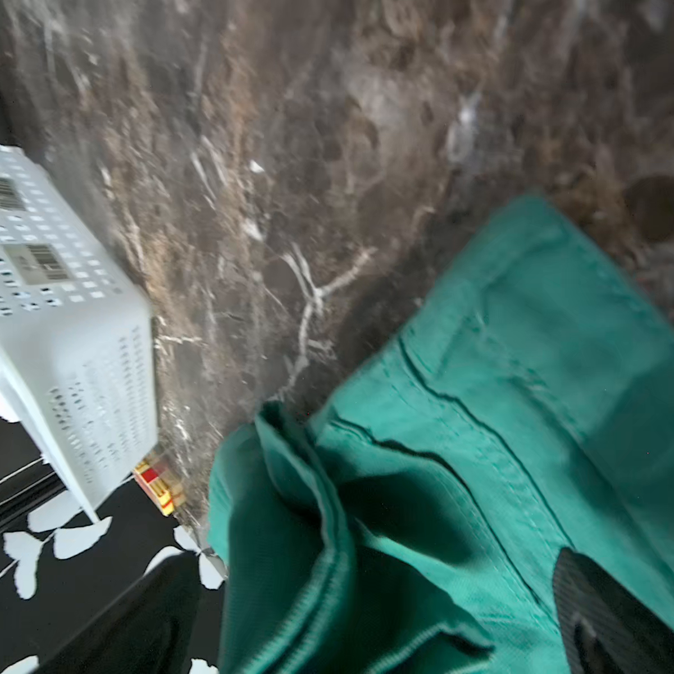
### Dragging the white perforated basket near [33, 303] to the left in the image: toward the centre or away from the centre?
away from the centre

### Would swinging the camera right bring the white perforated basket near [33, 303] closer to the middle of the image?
no

